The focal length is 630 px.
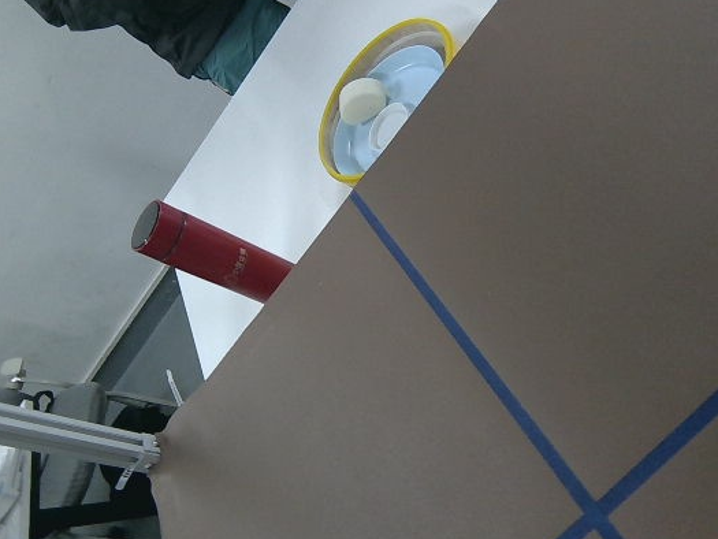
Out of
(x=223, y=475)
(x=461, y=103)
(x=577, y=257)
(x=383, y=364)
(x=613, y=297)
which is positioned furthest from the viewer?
(x=223, y=475)

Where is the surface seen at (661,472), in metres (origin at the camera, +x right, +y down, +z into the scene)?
(0.168, 0.113, 0.350)

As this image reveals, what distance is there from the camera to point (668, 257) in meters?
0.391

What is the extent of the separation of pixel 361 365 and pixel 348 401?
0.033 metres

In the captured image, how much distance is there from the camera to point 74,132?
2316 millimetres

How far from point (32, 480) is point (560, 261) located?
1.298m

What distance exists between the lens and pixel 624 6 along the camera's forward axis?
48.8 cm

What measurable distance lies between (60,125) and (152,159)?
1.116ft

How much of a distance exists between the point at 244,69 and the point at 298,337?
94.6 centimetres

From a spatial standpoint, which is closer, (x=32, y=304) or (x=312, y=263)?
(x=312, y=263)

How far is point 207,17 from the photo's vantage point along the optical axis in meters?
1.365

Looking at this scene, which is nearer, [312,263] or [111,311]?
[312,263]

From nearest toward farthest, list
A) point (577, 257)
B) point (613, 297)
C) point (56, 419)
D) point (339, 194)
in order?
point (613, 297), point (577, 257), point (56, 419), point (339, 194)

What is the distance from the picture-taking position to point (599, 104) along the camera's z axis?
47.1cm

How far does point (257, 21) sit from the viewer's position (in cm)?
138.1

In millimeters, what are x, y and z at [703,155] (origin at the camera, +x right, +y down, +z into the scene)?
(218, -72, 398)

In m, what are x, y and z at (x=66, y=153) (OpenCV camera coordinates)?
(-1.073, -0.424, 2.345)

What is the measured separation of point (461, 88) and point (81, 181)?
2.163 metres

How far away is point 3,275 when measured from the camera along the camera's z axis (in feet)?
8.173

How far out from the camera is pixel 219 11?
1.362 metres

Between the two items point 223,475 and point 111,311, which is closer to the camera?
point 223,475

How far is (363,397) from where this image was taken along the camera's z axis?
0.541 metres

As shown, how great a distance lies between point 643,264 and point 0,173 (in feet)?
7.910
